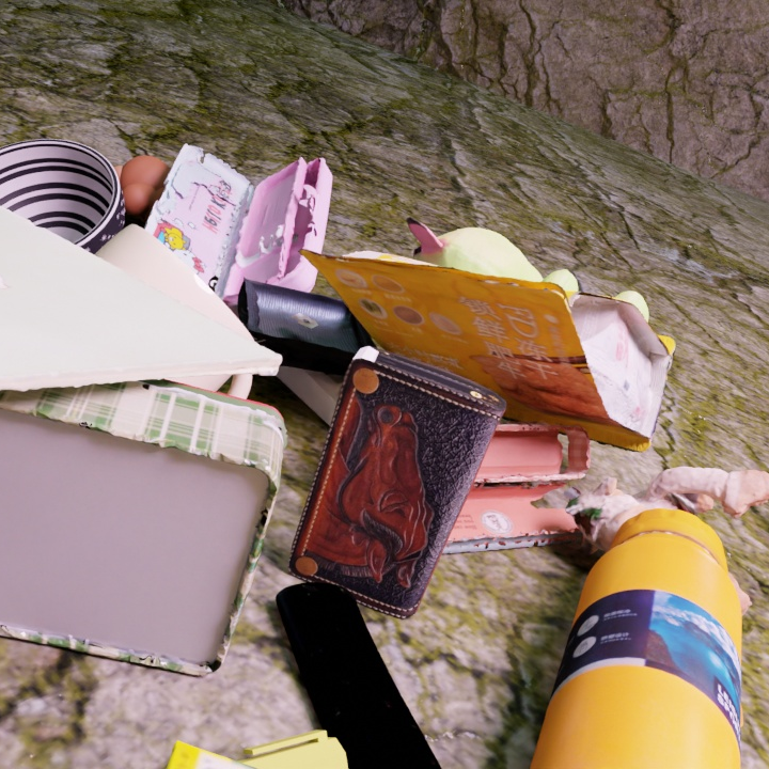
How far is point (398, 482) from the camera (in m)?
0.46
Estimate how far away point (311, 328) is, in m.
0.66
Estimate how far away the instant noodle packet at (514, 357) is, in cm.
59.6
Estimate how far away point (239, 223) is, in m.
0.76
